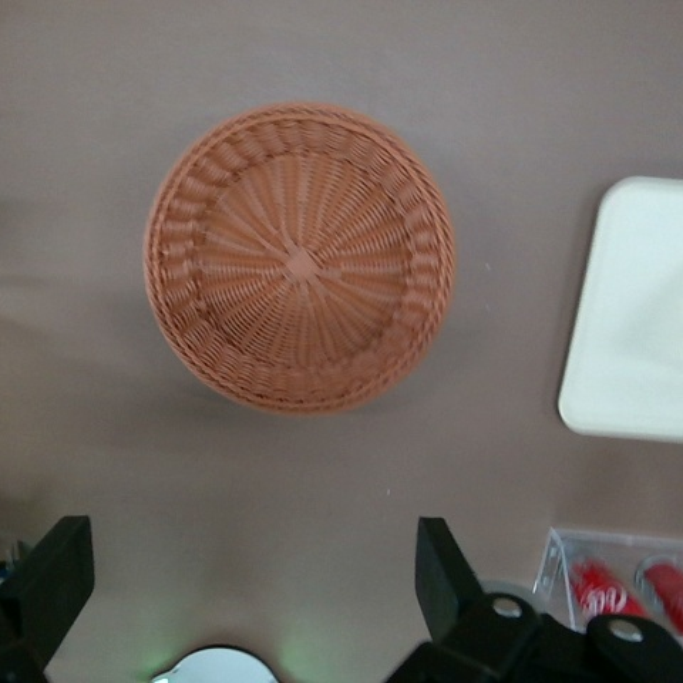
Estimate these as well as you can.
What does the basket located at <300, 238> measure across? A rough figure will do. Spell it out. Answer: twenty-nine centimetres
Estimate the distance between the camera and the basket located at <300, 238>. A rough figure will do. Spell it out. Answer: fifty-six centimetres
